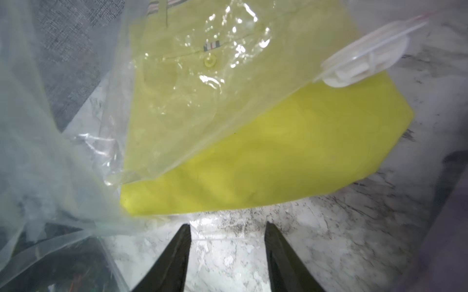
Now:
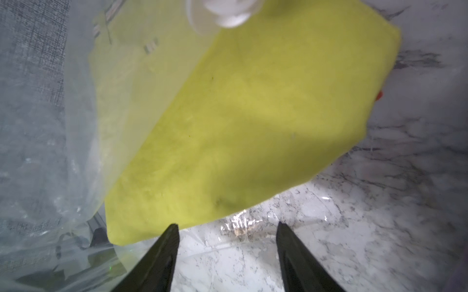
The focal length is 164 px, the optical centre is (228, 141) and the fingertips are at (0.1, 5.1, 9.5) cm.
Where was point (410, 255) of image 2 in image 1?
[371, 267]
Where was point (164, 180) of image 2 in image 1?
[202, 165]
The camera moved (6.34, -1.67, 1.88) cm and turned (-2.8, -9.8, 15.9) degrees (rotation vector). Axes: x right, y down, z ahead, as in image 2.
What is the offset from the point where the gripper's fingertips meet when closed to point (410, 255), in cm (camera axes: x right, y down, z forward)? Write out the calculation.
Match in image 1: (371, 267)
Lens distortion: small
With the camera's turn undone = (371, 267) rotated by (2.8, 9.8, -15.9) degrees = (459, 224)
Parallax in x = 459 - 410 = 49 px
Pixels from centre = 459 - 228 = 231 px
Depth = (focal length × move right - pixels from centre × move ahead) / parallax = (164 × 6.34 - 231 × 1.88) / 49 = (1039.76 - 434.28) / 49 = 605.48 / 49 = 12.4 cm
Right of the camera ≈ 13.9 cm
Down from the camera ≈ 8.1 cm
From the fingertips = (right, down, depth) - fingertips = (13.9, 8.1, 12.4) - (0.1, 5.1, 9.5) = (13.8, 3.0, 2.9) cm
Between the fingers? no
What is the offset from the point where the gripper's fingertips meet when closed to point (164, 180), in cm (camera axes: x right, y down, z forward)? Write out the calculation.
Match in image 1: (202, 165)
Lens distortion: small
With the camera's turn undone = (202, 165) rotated by (2.8, 9.8, -15.9) degrees = (236, 159)
Parallax in x = 236 - 164 = 72 px
Pixels from centre = 236 - 228 = 8 px
Depth = (focal length × move right - pixels from centre × move ahead) / parallax = (164 × 6.34 - 8 × 1.88) / 72 = (1039.76 - 15.04) / 72 = 1024.72 / 72 = 14.2 cm
Right of the camera ≈ -5.5 cm
Down from the camera ≈ 3.1 cm
From the fingertips = (right, down, depth) - fingertips = (-5.5, 3.1, 14.2) - (0.1, 5.1, 9.5) = (-5.6, -2.0, 4.7) cm
Between the fingers? no
